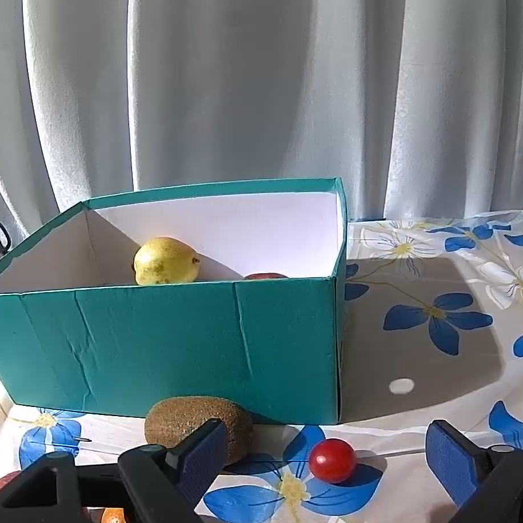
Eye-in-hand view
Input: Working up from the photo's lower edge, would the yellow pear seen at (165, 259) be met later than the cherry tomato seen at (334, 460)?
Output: yes
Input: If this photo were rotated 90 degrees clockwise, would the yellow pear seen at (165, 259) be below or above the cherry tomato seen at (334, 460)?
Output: above
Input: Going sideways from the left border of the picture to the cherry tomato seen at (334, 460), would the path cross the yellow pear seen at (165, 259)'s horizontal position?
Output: yes
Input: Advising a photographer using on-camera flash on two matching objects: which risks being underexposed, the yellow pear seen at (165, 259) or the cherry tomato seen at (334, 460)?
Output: the yellow pear
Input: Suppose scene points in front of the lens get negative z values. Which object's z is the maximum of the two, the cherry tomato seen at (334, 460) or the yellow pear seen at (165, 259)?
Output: the cherry tomato
